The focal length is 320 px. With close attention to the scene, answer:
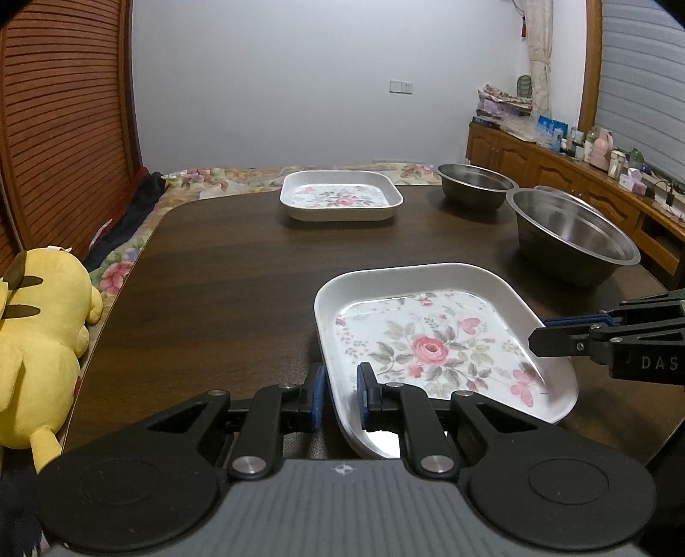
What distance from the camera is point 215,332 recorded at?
209 millimetres

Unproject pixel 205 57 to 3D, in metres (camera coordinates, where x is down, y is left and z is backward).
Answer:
(-1.508, 0.890, -1.428)

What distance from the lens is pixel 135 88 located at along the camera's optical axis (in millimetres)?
1409

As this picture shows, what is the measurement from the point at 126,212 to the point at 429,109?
2.015 metres

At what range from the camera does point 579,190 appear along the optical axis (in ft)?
3.915

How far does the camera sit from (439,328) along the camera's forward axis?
0.674 ft

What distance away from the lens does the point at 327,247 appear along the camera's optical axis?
30.6 cm

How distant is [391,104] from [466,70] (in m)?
0.670

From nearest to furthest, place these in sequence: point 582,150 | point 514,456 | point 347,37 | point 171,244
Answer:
point 514,456 < point 171,244 < point 582,150 < point 347,37

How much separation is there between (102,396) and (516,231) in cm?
46.1

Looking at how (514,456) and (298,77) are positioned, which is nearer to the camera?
(514,456)

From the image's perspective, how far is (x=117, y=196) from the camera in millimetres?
888

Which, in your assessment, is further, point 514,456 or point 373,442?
point 373,442

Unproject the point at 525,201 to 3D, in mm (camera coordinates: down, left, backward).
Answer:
(-113, -213, -323)

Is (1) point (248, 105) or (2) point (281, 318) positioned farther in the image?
(1) point (248, 105)

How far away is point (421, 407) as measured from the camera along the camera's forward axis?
0.289 feet

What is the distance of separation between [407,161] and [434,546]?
7.902ft

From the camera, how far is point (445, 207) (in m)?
0.410

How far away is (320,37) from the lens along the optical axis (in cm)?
151.3

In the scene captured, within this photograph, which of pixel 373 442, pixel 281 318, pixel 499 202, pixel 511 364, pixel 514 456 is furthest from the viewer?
pixel 499 202

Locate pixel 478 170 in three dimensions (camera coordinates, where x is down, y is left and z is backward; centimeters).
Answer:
(-20.2, -21.0, -45.1)

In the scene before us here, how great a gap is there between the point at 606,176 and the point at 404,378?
5.695 ft

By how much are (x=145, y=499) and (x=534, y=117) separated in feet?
7.968
